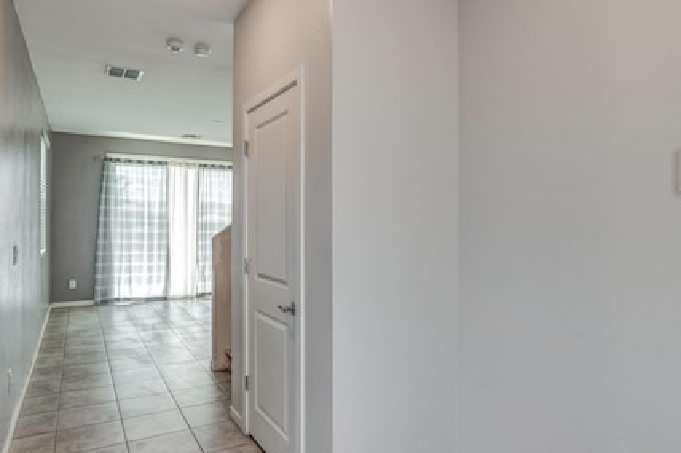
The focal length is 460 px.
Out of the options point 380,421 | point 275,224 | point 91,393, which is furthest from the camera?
point 91,393

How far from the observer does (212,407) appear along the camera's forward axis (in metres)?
3.44

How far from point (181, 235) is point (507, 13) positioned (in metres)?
6.91

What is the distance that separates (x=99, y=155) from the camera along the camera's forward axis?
7.50m

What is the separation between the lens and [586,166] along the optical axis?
5.82 feet

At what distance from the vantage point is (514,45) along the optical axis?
206 cm

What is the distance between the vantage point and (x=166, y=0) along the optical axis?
2919mm

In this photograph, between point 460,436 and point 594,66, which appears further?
point 460,436

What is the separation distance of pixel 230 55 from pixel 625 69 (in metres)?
3.06

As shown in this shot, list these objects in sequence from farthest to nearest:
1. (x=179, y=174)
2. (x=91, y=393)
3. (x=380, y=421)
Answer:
(x=179, y=174) → (x=91, y=393) → (x=380, y=421)

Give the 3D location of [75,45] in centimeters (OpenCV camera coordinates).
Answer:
(-207, -142, 366)

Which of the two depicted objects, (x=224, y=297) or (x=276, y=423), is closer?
(x=276, y=423)

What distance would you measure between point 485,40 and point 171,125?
17.8 ft

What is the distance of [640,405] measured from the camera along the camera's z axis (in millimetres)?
1610

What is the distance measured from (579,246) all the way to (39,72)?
4.75 meters

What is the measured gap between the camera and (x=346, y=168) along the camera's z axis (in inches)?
79.6

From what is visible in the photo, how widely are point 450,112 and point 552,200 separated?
0.71m

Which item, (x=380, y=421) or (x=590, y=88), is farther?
(x=380, y=421)

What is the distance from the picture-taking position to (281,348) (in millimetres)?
2480

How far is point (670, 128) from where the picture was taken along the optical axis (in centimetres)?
152

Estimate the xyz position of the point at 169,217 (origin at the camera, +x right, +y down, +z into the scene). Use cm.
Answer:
(-285, -16, 786)

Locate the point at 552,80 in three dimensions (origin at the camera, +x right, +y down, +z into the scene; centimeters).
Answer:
(89, -61, 189)

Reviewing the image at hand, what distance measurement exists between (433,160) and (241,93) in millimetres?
1451
